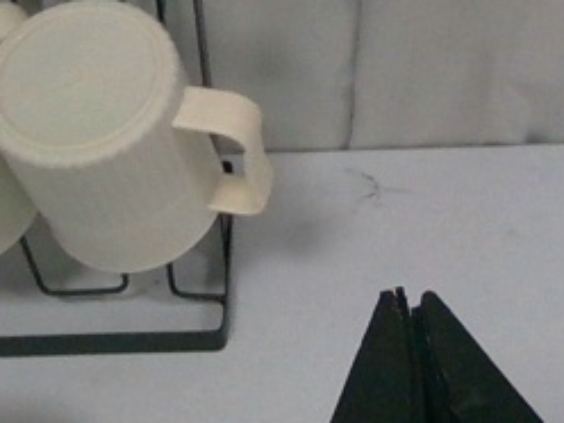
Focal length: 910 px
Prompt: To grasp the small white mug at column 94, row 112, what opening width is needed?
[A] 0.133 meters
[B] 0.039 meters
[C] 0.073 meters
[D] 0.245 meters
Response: [C]

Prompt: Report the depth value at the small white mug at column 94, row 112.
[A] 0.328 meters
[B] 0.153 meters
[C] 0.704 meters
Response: [A]

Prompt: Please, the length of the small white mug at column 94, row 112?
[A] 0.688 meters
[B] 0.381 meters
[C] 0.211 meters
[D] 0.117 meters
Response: [D]

